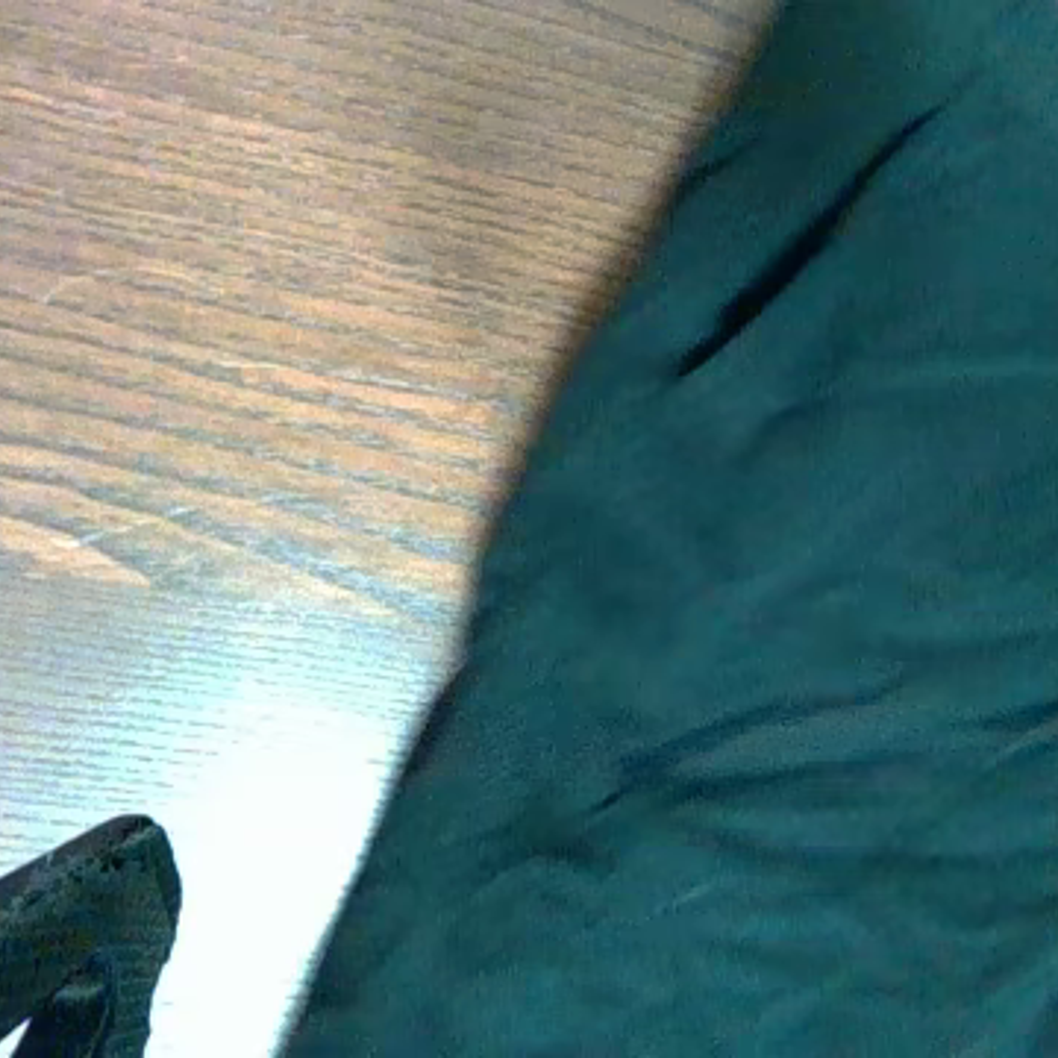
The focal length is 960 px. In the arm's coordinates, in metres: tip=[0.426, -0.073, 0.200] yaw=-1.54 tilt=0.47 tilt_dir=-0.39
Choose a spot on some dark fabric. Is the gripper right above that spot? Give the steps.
Dark fabric: at (918, 592)
Spot straight below the gripper: (491, 620)
Gap right in the image ≈ 0.145 m
Gap up in the image ≈ 0.008 m
Image right, in the arm's axes = (cos(yaw), sin(yaw)) = (cos(-1.54), sin(-1.54)) = (0.031, -1.000)
Image up, in the arm's axes = (-sin(yaw), cos(yaw)) = (1.000, 0.031)
Move = gap right × image right + gap up × image up = 0.145 × (0.031, -1.000) + 0.008 × (1.000, 0.031) = (0.012, -0.145) m
New position = tip + move = (0.426, -0.073) + (0.012, -0.145) = (0.438, -0.218) m
Distance to move = √(0.012² + (-0.145)²) = 0.145 m
Lined up (within 0.02 m)? 0.145 ≥ 0.02, so no
